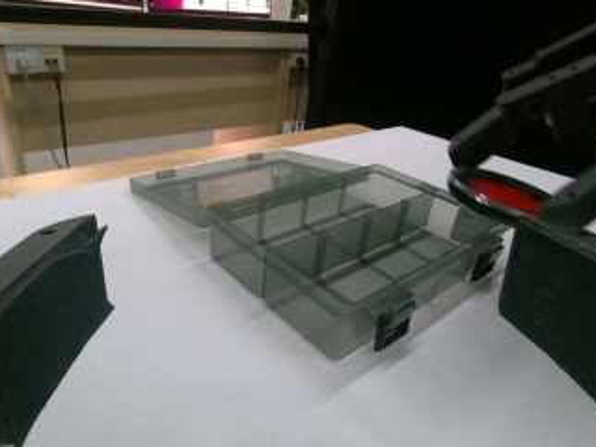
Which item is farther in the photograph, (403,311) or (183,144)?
(183,144)

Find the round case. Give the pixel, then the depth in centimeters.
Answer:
[505,196], 22.1 centimeters

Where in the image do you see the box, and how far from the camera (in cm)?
(349, 252), 31.0 cm

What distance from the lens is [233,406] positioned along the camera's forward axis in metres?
0.192

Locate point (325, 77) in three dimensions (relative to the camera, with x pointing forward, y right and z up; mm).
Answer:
(1223, 78, 438)

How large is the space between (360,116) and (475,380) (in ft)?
3.503

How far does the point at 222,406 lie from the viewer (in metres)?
0.191

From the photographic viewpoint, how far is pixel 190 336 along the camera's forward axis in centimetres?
22.8

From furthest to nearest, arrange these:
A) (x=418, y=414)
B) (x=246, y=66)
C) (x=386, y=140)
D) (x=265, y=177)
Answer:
1. (x=246, y=66)
2. (x=386, y=140)
3. (x=265, y=177)
4. (x=418, y=414)

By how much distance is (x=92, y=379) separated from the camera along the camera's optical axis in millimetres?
192

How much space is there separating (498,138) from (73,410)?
26.6cm

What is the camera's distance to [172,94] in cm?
143.4

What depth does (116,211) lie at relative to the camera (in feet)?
1.122

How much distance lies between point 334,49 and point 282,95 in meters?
0.480

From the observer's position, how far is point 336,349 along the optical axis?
22.3 cm

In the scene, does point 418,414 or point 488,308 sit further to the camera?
point 488,308

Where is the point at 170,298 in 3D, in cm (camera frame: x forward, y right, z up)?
(25.4, -8.2, -4.9)

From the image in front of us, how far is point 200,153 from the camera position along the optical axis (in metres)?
0.557

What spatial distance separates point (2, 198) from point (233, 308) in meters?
0.275
